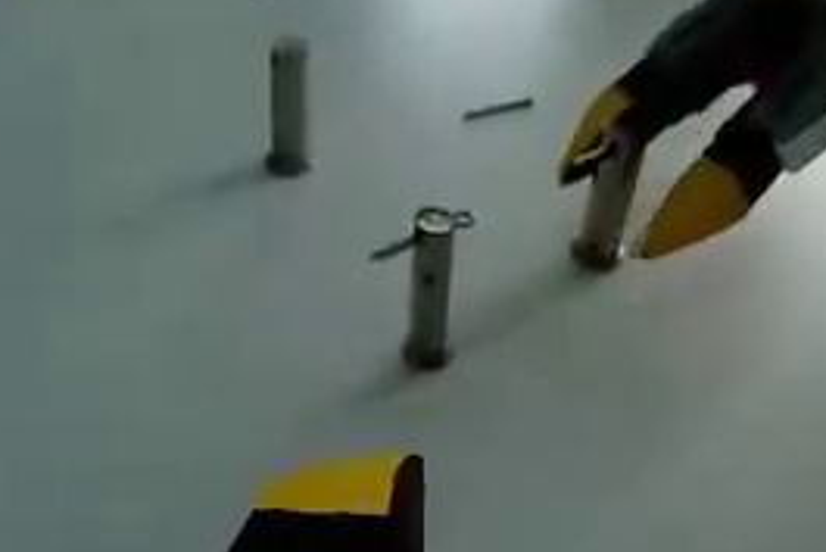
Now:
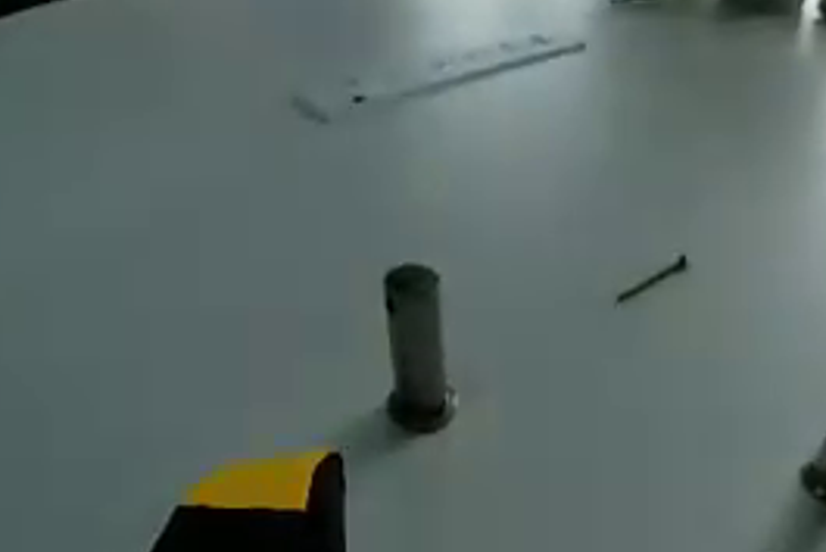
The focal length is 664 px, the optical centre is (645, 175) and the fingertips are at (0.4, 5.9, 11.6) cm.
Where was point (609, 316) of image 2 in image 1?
[454, 128]
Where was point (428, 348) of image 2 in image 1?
[295, 110]
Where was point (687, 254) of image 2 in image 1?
[534, 97]
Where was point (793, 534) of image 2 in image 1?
[549, 282]
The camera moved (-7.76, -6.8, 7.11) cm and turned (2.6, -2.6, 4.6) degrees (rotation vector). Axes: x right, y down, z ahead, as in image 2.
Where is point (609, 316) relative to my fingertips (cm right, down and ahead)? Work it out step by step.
Match in image 1: (454, 128)
Lens distortion: small
With the camera's turn undone = (454, 128) rotated by (-2.6, 2.6, -4.6) degrees = (485, 173)
Parallax in y = 173 - 316 = -143 px
Pixels from centre = 173 - 175 = -2 px
Depth = (focal length * move down - pixels from centre * move ahead) / parallax = (664 * (-6.8) - (-2) * 7.11) / (-143) = (-4515.2 - (-14.22)) / (-143) = -4500.98 / (-143) = 31.5 cm
Right of the camera = (x - centre x) * depth / focal length = (609 - 645) * 31.5 / 664 = -1.7 cm
Down from the camera = (y - centre y) * depth / focal length = (316 - 175) * 31.5 / 664 = 6.7 cm
From the fingertips = (right, down, depth) - fingertips = (-1.7, 6.7, 31.5) - (0.4, 5.9, 11.6) = (-2.1, 0.8, 19.9) cm
Between the fingers? no
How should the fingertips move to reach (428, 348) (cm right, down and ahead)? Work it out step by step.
Match in image 1: (295, 110)
Lens distortion: too large to triangulate
Depth by eye: about 21.5 cm
Right of the camera: about -7.5 cm
Down from the camera: about 6.0 cm
From the fingertips = (right, down, depth) - fingertips = (-7.5, 6.0, 21.5) - (0.4, 5.9, 11.6) = (-7.9, 0.1, 9.9) cm
Between the fingers? no
